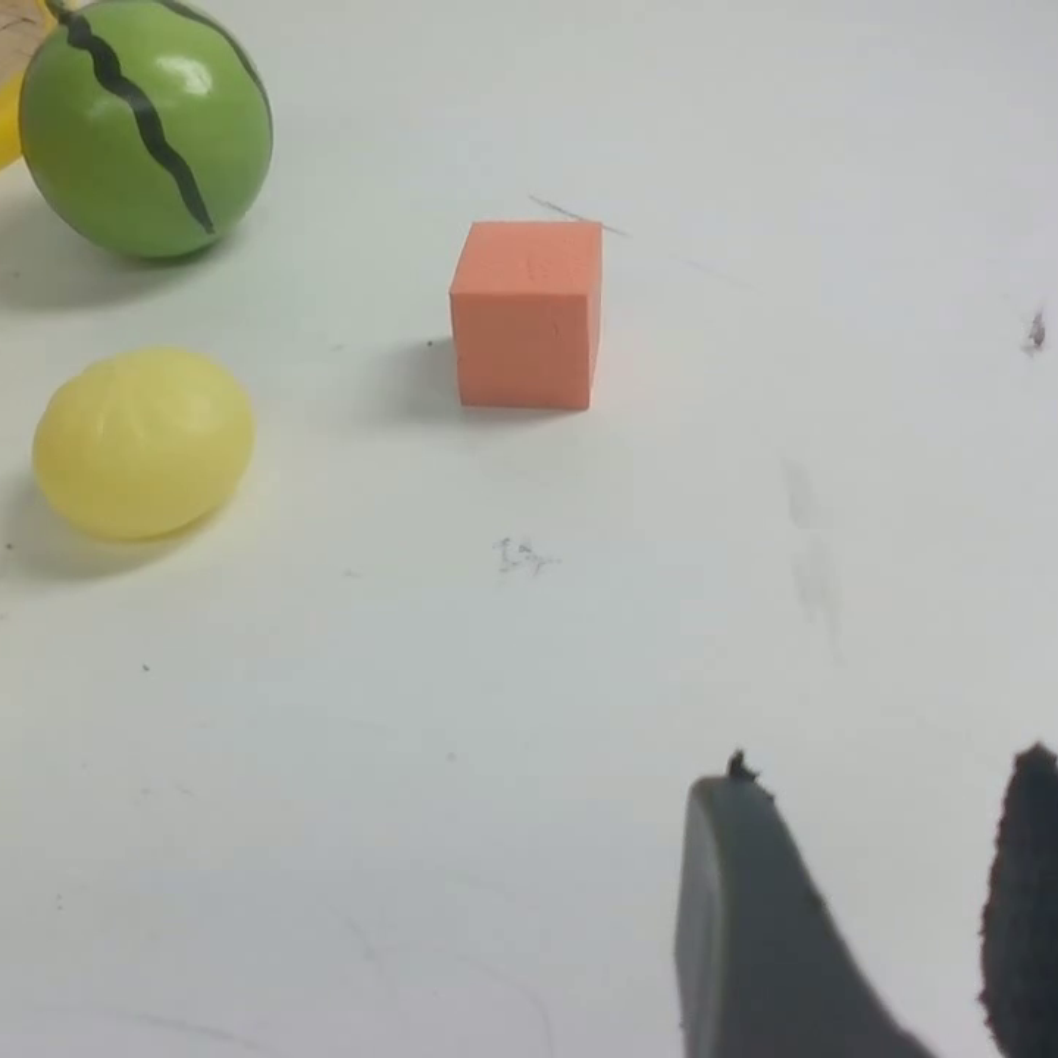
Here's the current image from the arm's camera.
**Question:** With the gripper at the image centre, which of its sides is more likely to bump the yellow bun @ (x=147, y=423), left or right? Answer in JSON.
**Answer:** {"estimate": "left"}

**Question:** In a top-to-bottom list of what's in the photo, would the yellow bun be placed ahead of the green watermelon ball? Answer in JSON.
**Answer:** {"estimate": "no"}

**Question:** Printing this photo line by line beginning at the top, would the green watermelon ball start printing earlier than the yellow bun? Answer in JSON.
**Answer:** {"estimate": "yes"}

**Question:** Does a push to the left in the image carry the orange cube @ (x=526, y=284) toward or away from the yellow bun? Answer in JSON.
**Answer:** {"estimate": "toward"}

